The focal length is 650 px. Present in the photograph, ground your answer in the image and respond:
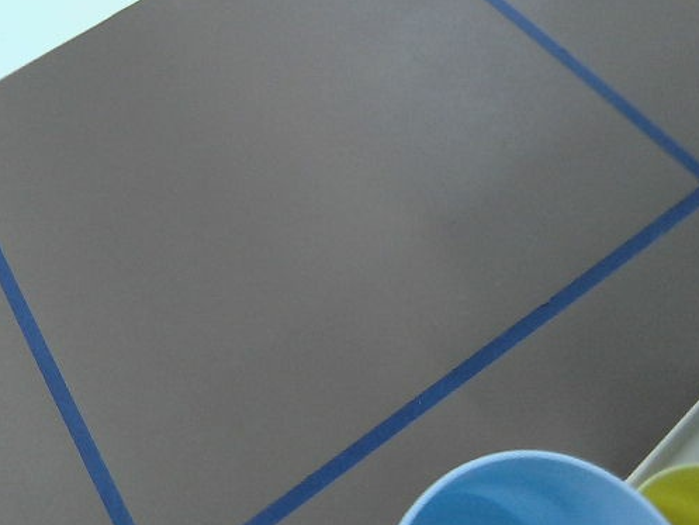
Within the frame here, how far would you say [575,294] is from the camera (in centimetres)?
40.9

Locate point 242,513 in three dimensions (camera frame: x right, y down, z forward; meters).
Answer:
(-0.061, 0.142, 0.370)

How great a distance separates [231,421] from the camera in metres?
0.39

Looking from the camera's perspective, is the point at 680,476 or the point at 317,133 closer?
the point at 680,476

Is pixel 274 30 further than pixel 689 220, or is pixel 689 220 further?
pixel 274 30

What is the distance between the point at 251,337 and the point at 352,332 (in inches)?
2.56

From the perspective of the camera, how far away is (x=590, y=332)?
397mm

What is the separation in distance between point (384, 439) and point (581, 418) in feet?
0.37

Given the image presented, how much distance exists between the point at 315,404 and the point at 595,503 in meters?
0.21

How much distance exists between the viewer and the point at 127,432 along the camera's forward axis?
39.6 cm

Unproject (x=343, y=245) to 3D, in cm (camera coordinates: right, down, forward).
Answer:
(-0.4, -1.1, 43.9)

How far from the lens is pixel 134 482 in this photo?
383mm

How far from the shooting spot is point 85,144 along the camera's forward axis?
1.641 feet

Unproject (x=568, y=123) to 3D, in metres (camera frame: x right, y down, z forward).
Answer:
(0.155, -0.099, 0.466)

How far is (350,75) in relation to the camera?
506 millimetres

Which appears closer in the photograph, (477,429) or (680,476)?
(680,476)

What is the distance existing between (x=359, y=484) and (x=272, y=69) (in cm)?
32.1

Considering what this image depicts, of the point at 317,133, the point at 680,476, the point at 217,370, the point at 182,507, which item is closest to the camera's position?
the point at 680,476

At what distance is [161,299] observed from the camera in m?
0.43

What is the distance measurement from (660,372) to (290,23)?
37.9cm

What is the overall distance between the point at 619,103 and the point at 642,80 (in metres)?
0.03

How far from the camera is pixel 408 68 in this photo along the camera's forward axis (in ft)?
1.65

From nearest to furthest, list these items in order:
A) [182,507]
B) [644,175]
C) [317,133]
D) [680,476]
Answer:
[680,476] → [182,507] → [644,175] → [317,133]
